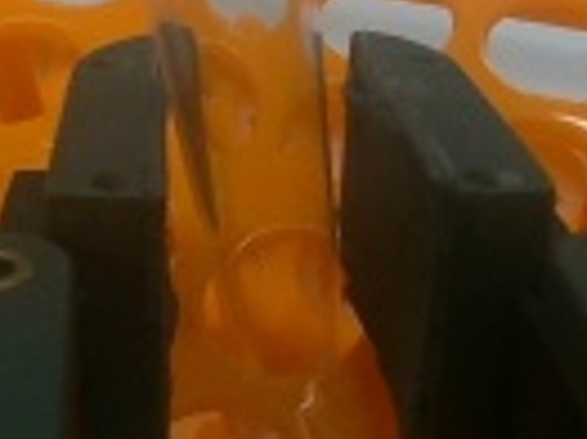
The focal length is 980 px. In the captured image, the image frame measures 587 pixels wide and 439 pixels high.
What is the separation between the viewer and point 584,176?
119 mm

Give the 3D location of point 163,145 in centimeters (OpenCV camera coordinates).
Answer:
(-1.1, -0.6, 7.8)

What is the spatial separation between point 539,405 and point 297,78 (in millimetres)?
31

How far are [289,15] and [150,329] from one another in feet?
0.086

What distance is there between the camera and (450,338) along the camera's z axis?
7.8 cm

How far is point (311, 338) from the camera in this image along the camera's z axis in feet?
0.314

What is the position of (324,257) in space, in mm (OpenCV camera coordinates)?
(3, 3, 95)

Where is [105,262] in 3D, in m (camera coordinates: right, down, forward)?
(-0.014, 0.003, 0.072)

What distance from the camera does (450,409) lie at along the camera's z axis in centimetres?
8.1

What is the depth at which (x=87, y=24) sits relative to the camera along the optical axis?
13.3cm

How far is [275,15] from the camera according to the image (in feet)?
0.242

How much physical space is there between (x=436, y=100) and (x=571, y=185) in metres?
0.039

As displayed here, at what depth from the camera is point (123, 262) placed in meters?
0.072

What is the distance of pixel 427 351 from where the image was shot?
0.079 metres

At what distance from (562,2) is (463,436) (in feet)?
0.238

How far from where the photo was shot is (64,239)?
0.071 m
